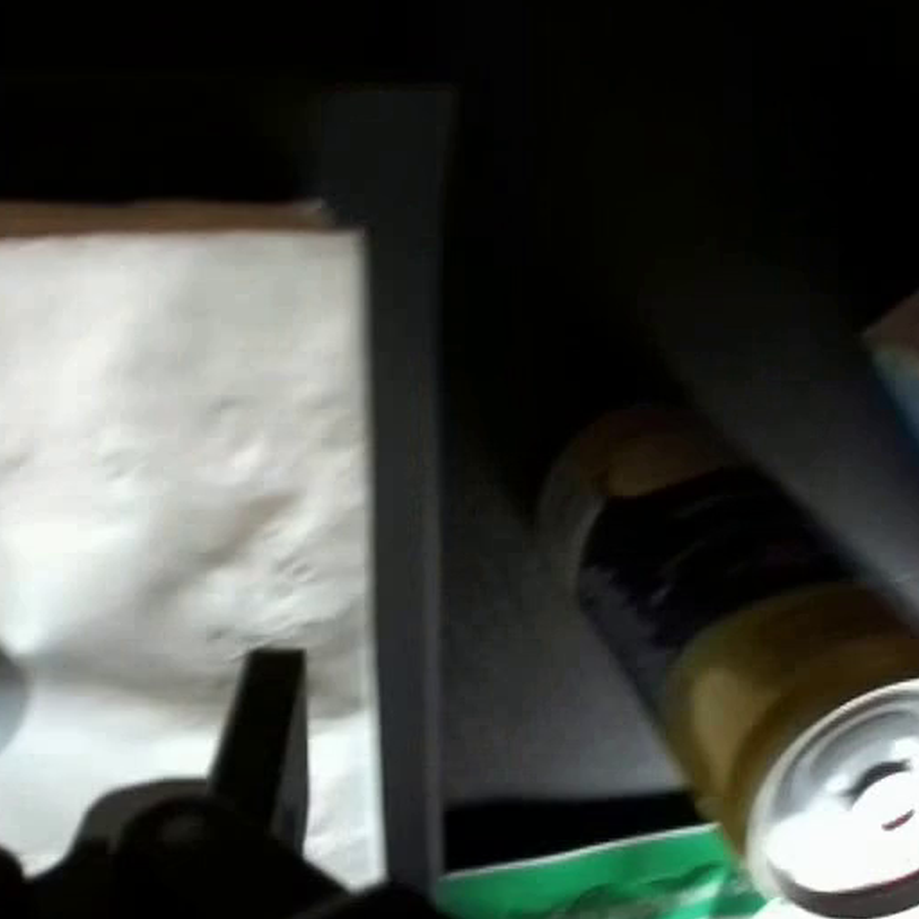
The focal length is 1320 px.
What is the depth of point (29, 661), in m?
0.250
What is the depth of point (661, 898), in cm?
40.2
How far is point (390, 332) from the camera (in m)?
0.285
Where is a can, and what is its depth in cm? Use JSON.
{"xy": [833, 720], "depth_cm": 22.7}
